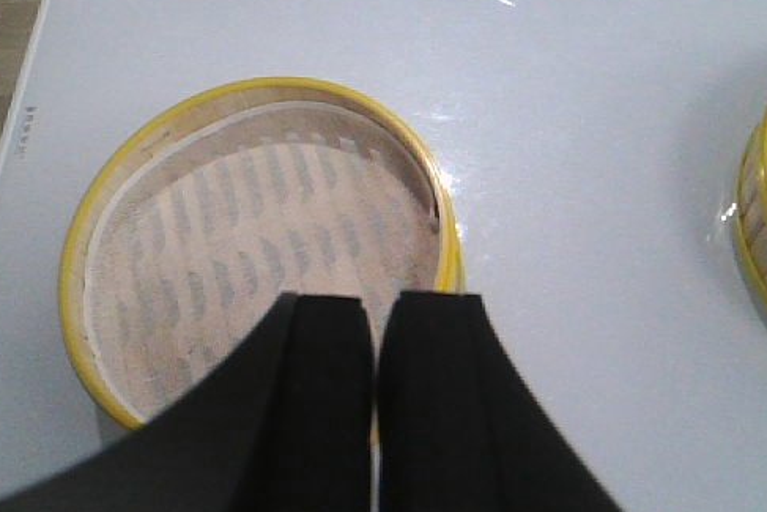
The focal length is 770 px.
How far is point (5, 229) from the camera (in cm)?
52.9
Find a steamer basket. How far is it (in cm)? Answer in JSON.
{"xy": [270, 186], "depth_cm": 48.7}
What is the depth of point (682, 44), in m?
0.516
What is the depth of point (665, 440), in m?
0.399
